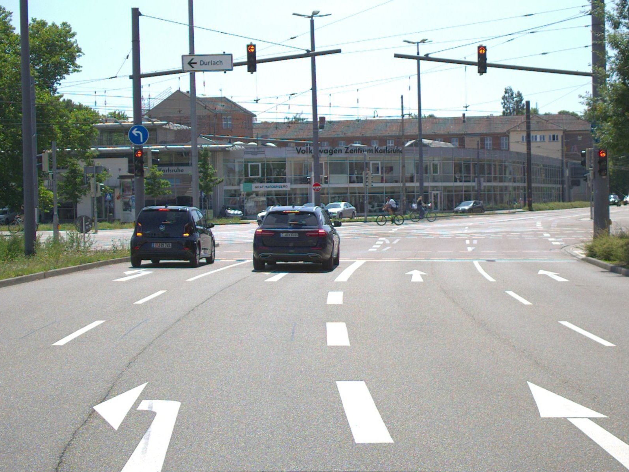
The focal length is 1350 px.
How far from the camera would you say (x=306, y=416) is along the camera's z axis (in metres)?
9.85

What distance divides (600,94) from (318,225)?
8101 millimetres

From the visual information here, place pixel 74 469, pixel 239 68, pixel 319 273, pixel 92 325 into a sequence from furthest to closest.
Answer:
pixel 239 68 → pixel 319 273 → pixel 92 325 → pixel 74 469

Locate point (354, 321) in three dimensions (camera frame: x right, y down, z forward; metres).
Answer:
(0.52, 1.12, 17.65)

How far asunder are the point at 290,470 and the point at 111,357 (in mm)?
5985

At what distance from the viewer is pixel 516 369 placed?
12867 millimetres

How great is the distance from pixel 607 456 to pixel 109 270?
73.5ft

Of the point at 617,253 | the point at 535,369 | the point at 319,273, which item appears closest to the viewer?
the point at 535,369

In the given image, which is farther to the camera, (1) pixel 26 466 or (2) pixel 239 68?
(2) pixel 239 68

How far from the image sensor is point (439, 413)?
1009cm

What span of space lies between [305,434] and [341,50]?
1249 inches

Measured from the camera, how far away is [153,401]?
10694mm

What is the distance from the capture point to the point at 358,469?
8.03 metres

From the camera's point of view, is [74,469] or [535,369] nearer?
[74,469]

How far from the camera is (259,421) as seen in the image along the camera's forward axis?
980 cm

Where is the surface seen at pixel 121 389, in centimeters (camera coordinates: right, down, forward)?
(-163, 128, 1136)

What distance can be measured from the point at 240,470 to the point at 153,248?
24.2 meters

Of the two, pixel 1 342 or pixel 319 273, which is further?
pixel 319 273

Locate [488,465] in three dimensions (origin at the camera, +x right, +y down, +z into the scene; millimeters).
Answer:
(1046, 1371, 8107)

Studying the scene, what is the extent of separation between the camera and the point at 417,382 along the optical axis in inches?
466

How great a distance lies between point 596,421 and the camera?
974 centimetres

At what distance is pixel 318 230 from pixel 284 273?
176cm

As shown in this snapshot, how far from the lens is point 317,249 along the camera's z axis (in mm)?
30322
